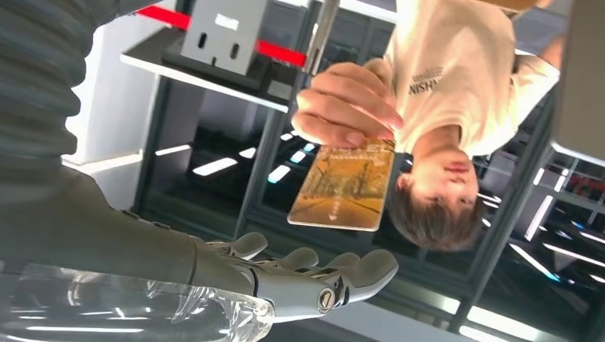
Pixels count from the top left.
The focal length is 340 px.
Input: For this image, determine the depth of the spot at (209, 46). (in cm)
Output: Estimated at 101.1 cm.
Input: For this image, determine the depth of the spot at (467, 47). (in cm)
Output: Estimated at 80.6 cm.
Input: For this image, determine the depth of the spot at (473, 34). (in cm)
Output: Estimated at 79.6 cm.
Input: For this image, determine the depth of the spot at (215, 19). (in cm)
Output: Estimated at 101.3 cm.
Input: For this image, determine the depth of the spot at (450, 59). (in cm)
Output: Estimated at 81.7 cm.
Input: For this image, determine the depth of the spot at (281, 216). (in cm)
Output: Estimated at 328.5 cm.
